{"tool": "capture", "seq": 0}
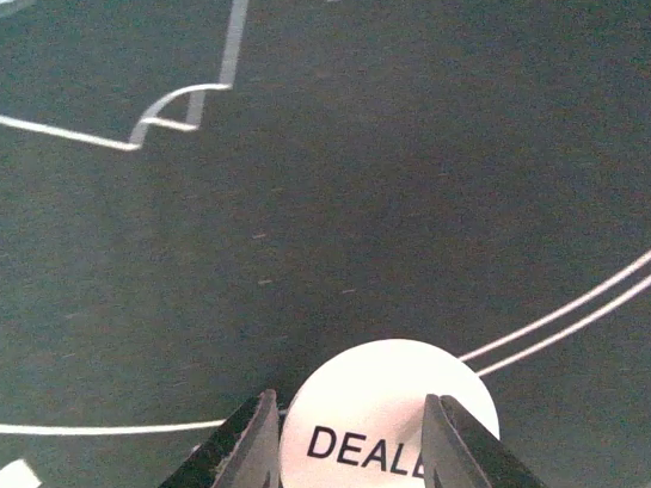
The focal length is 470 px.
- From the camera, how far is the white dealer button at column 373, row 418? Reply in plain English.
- The white dealer button at column 373, row 418 has a depth from the camera of 9.4 cm.
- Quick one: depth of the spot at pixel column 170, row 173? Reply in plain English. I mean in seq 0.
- The spot at pixel column 170, row 173 sits 8.8 cm from the camera.
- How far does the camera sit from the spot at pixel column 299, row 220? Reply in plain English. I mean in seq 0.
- The spot at pixel column 299, row 220 lies at roughly 9.2 cm from the camera.
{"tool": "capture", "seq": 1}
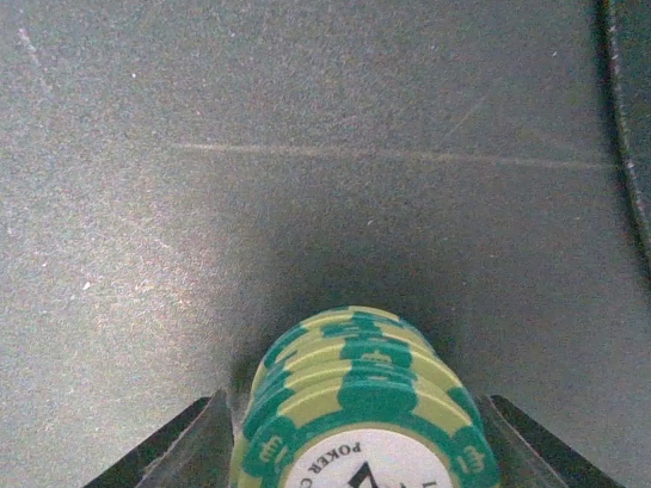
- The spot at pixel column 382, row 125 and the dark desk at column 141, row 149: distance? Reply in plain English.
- The segment joining the spot at pixel column 382, row 125 and the dark desk at column 141, row 149 has a length of 4.8 cm.
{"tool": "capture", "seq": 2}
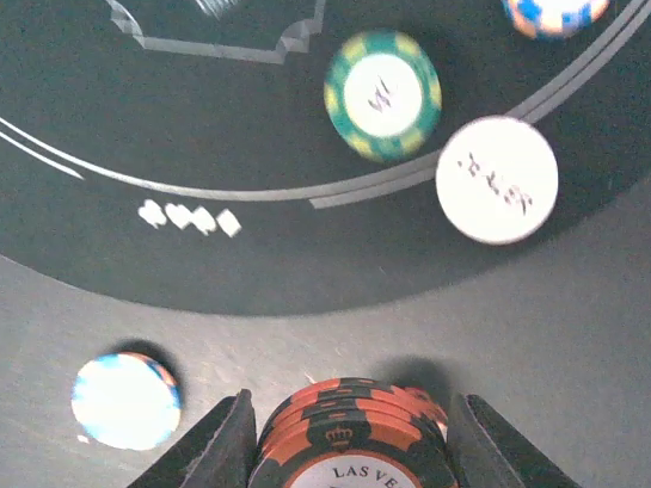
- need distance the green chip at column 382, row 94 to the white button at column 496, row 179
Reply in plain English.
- The direct distance between the green chip at column 382, row 94 and the white button at column 496, row 179 works out to 5.8 cm.
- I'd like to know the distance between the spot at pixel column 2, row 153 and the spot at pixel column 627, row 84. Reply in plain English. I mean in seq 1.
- Measured point to point, the spot at pixel column 2, row 153 and the spot at pixel column 627, row 84 are 12.4 cm apart.
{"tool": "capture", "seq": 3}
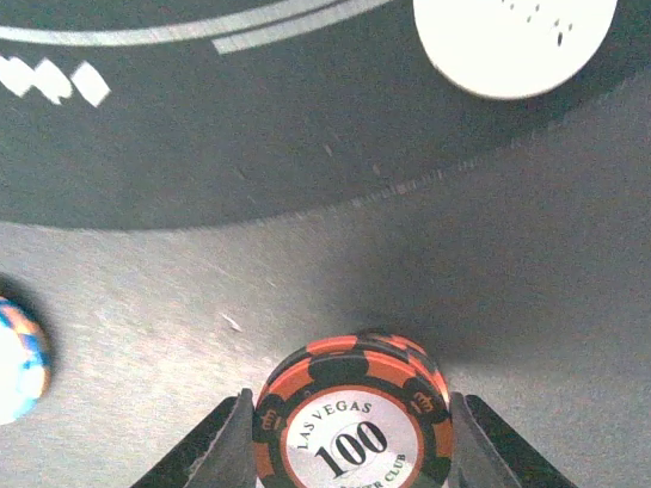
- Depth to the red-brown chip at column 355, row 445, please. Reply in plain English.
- Seen from the camera, the red-brown chip at column 355, row 445 lies at a depth of 8.6 cm.
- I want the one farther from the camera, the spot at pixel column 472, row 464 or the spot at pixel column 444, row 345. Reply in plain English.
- Checking the spot at pixel column 472, row 464 against the spot at pixel column 444, row 345, the farther from the camera turns out to be the spot at pixel column 444, row 345.
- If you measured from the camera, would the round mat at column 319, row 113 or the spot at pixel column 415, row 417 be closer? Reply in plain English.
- Comparing the round mat at column 319, row 113 with the spot at pixel column 415, row 417, the nearer to the camera is the spot at pixel column 415, row 417.
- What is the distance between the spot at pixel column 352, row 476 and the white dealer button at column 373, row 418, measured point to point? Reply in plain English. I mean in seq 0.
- As the crow flies, the spot at pixel column 352, row 476 to the white dealer button at column 373, row 418 is 1.3 cm.
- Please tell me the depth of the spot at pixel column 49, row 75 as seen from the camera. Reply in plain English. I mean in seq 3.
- The estimated depth of the spot at pixel column 49, row 75 from the camera is 12.7 cm.
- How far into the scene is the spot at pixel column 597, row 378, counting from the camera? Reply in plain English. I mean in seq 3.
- The distance between the lens and the spot at pixel column 597, row 378 is 12.8 cm.
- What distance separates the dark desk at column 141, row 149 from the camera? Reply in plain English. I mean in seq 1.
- The depth at the dark desk at column 141, row 149 is 9.5 cm.
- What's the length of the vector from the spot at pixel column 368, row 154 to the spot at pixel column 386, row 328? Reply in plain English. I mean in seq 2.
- The direct distance between the spot at pixel column 368, row 154 and the spot at pixel column 386, row 328 works out to 7.3 cm.
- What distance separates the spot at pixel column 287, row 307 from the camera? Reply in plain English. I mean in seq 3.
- Along the camera's viewing axis, the spot at pixel column 287, row 307 is 13.3 cm out.
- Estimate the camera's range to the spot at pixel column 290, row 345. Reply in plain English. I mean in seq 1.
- The spot at pixel column 290, row 345 appears at a camera distance of 8.9 cm.
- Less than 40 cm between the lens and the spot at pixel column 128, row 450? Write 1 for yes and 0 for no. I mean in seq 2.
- 1
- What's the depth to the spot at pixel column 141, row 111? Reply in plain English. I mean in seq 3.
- The spot at pixel column 141, row 111 appears at a camera distance of 12.6 cm.
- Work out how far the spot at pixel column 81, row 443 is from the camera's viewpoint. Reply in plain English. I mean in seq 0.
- The spot at pixel column 81, row 443 has a depth from the camera of 9.3 cm.
